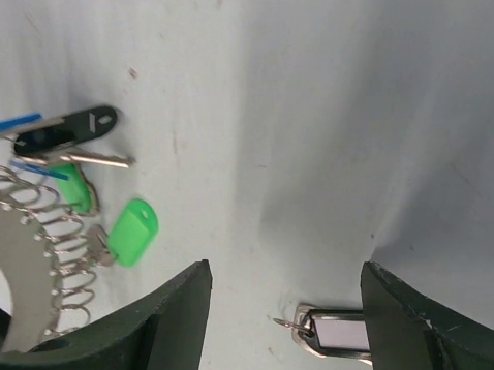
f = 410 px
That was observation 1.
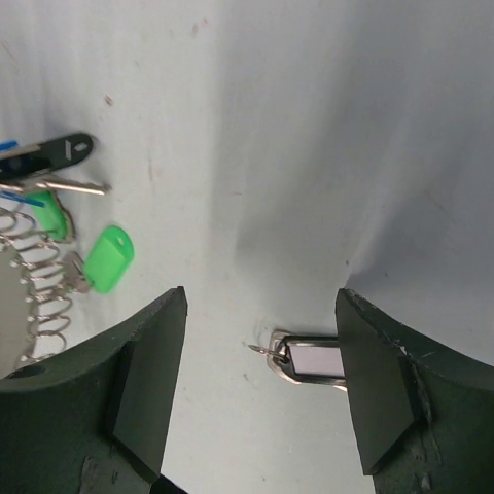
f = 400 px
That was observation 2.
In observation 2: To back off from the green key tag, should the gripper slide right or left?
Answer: right
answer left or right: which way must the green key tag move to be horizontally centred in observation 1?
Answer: right
